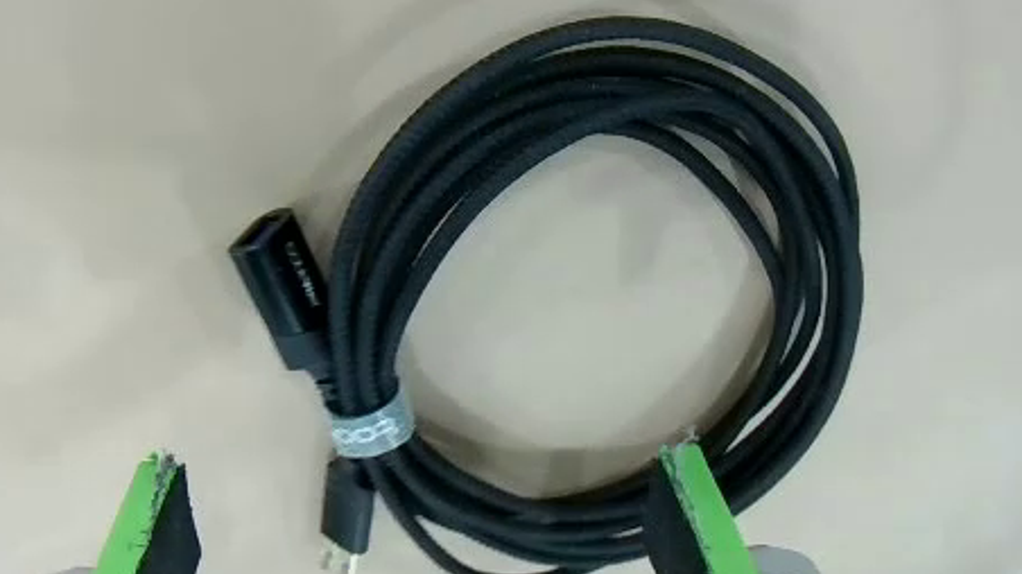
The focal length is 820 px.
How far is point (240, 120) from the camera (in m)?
0.158
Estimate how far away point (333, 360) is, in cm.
16.5
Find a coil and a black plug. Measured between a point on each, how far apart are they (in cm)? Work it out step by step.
Coil: pixel (824, 229), depth ≈ 17.5 cm
Black plug: pixel (283, 285), depth ≈ 16.0 cm
Gap in the image plane ≈ 12.1 cm
Depth gap = 17.5 - 16.0 = 1.5 cm
Total distance = √(gap in the image plane² + depth gap²) = √(12.1² + 1.5²) = 12.2 cm
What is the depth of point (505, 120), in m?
0.156
